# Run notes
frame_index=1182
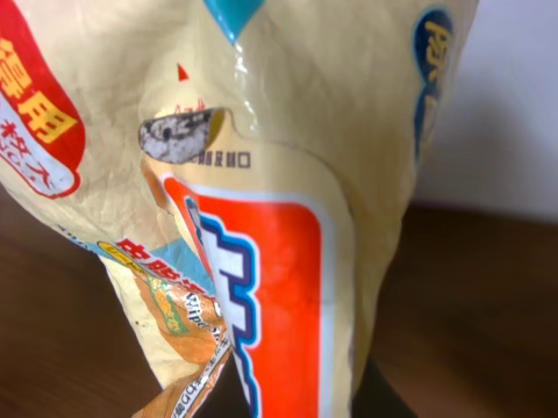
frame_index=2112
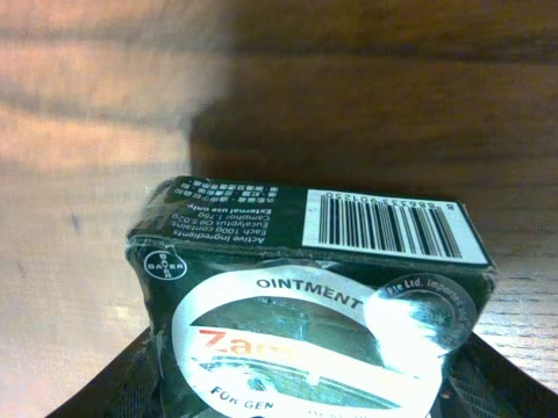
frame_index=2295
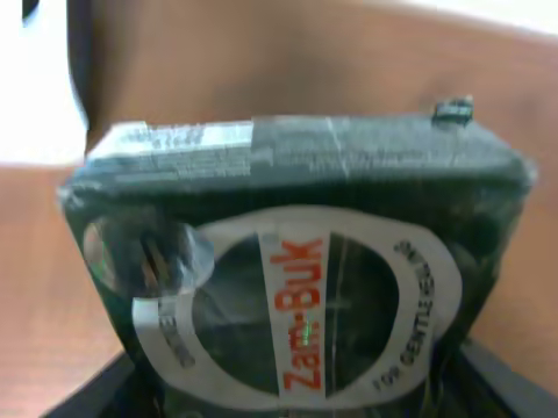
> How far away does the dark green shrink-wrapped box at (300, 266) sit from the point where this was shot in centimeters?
5.8 centimeters
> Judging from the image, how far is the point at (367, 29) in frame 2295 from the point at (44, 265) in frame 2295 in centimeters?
26.6 centimeters
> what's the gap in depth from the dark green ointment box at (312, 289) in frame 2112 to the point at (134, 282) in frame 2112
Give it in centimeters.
6.0 centimeters
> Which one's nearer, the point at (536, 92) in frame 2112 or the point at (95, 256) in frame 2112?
the point at (536, 92) in frame 2112
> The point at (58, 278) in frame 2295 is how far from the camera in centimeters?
19.6 centimeters
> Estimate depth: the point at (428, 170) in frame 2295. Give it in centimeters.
5.1 centimeters
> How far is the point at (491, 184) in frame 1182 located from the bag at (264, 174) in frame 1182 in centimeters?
32.4 centimeters
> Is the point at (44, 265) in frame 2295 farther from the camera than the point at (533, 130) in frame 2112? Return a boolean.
true
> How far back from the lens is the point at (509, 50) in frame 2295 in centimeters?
31.8 centimeters
